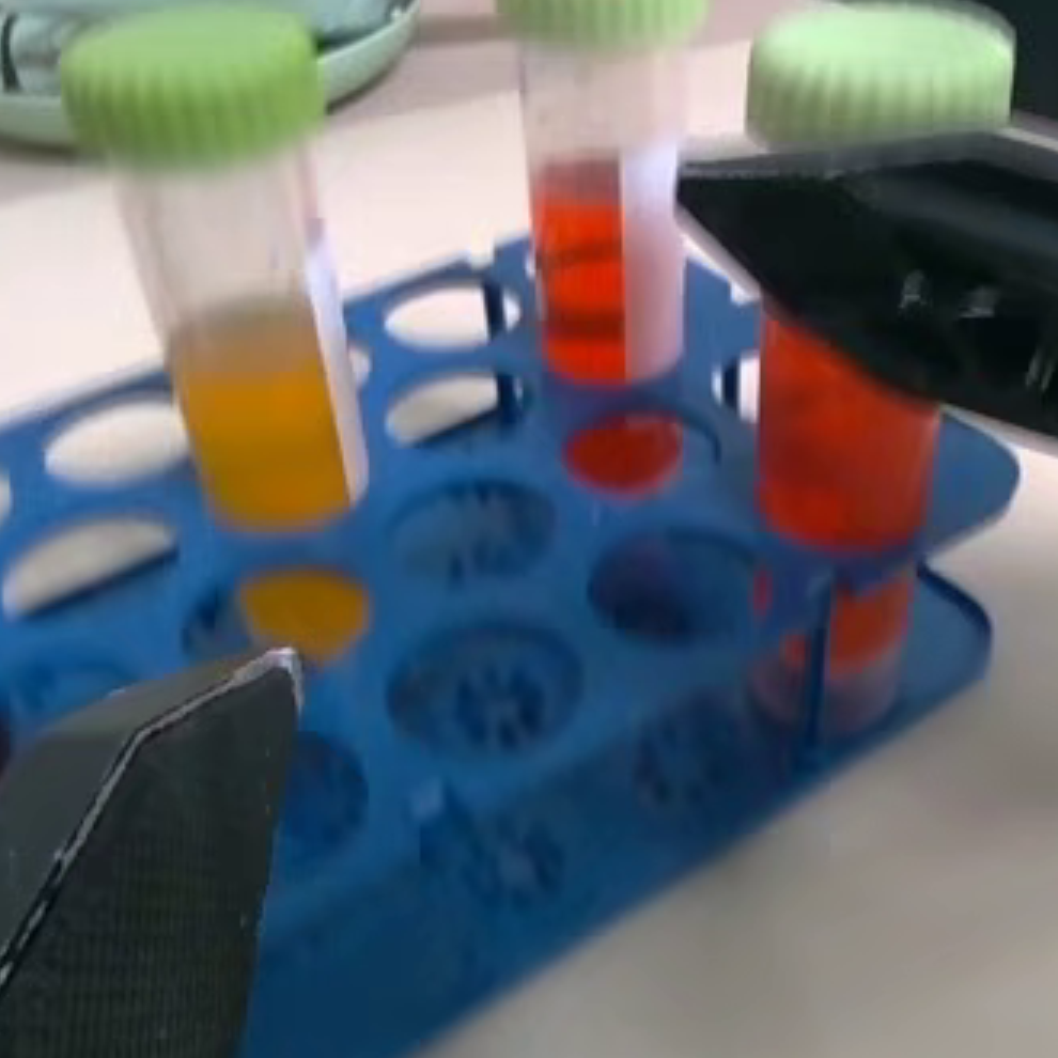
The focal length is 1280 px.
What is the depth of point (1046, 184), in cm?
11.4
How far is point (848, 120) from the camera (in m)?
0.150
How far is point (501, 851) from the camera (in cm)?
19.9
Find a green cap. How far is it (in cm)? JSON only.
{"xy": [193, 81], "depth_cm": 16.1}
